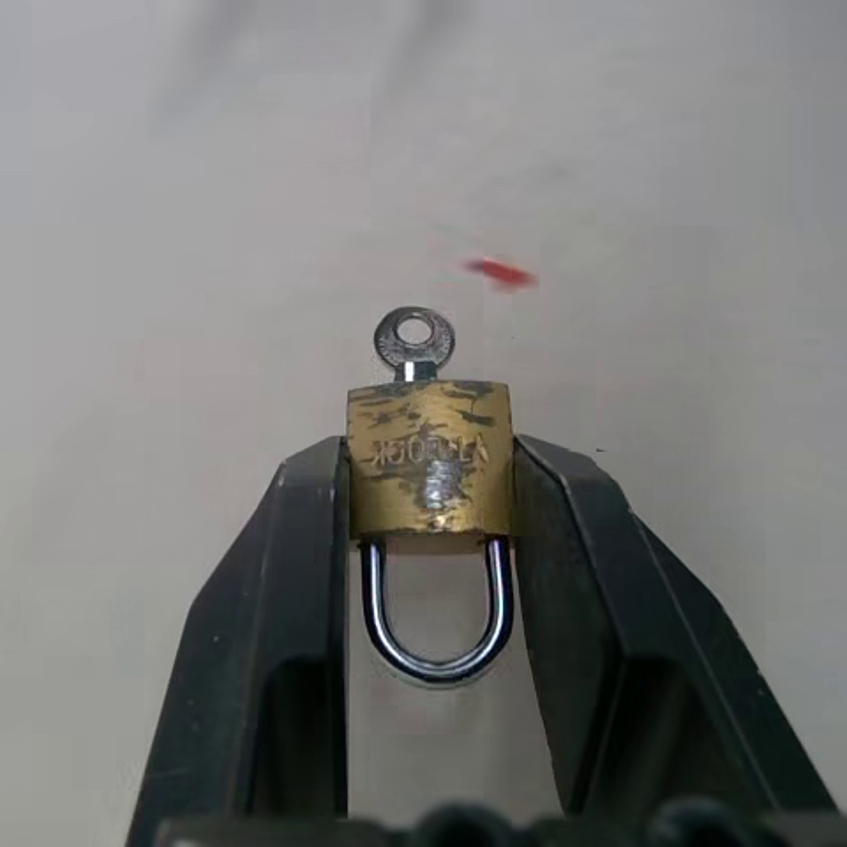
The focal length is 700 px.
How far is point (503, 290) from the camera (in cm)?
14.7
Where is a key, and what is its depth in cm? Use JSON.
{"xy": [412, 339], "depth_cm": 11.8}
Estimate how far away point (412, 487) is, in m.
0.091
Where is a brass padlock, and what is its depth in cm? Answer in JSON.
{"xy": [429, 464], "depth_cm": 9.1}
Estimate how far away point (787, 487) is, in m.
0.108
